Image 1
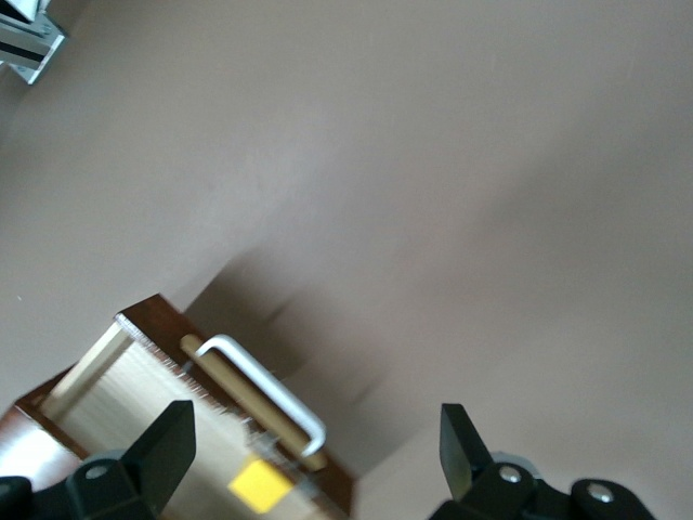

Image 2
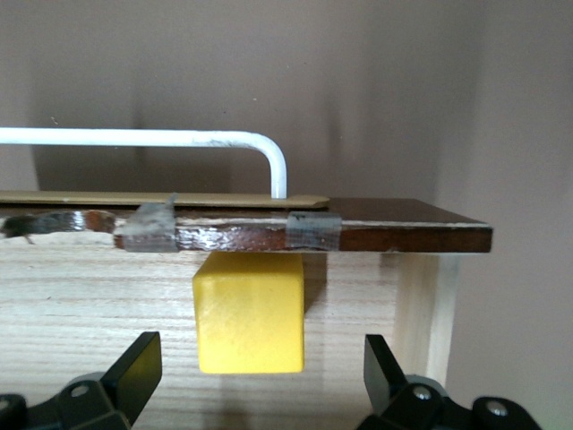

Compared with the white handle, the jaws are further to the right in the image.
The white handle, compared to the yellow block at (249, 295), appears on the left side in the image.
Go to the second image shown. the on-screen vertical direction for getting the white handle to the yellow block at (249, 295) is down
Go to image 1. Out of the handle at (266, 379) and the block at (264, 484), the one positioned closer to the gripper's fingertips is the handle.
